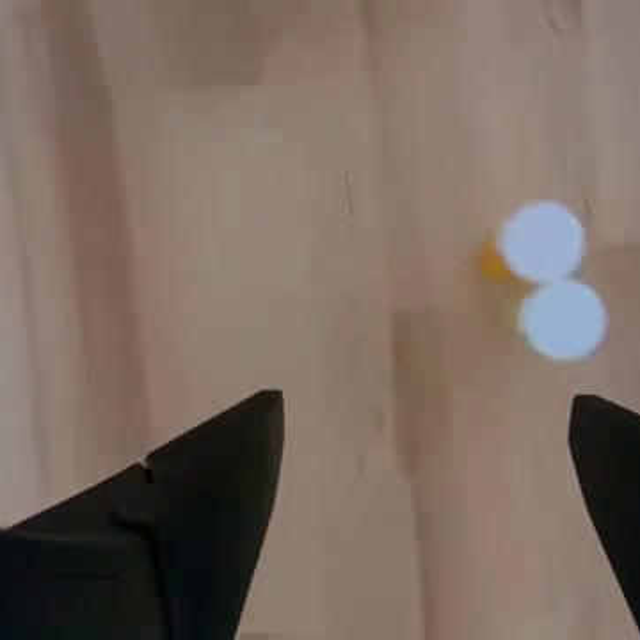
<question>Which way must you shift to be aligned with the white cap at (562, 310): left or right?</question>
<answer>Right.</answer>
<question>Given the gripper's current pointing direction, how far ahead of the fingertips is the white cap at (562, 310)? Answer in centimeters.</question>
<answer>8 cm.</answer>
